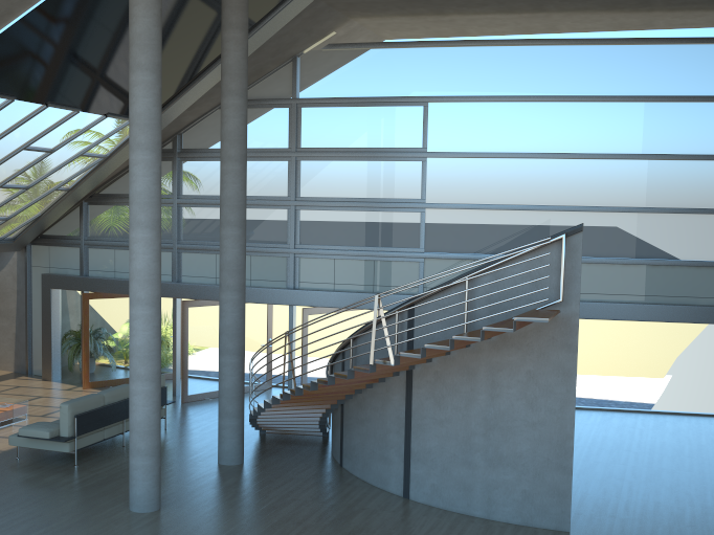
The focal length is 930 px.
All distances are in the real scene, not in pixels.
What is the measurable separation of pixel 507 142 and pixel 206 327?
22.1 ft

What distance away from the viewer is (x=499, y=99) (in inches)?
633

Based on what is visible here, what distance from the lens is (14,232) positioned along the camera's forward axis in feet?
63.0

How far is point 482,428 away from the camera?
11267 mm

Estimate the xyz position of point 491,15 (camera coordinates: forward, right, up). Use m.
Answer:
(16.01, 2.30, 4.31)

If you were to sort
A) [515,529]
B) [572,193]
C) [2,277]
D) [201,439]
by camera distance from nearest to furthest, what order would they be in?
[515,529] < [201,439] < [572,193] < [2,277]

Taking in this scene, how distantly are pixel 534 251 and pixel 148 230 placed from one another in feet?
15.0

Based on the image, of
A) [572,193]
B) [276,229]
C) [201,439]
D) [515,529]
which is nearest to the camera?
[515,529]

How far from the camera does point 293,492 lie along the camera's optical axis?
12.2 m

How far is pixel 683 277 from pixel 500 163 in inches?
144

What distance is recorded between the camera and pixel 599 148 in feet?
52.1

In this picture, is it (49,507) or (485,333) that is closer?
(485,333)

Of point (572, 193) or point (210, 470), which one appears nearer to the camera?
point (210, 470)

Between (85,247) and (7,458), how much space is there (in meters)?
6.59

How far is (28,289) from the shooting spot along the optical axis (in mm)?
20310

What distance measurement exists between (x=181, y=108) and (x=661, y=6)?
326 inches

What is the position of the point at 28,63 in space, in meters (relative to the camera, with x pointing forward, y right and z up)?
(12.59, -4.42, 2.74)

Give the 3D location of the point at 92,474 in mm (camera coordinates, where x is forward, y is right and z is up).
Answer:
(12832, -3675, -2882)

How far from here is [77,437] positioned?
13.4 metres

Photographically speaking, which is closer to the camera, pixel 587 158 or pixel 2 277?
pixel 587 158

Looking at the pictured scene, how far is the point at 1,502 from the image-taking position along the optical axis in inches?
455

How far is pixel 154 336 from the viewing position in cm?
1120

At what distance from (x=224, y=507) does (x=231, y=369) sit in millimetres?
2392
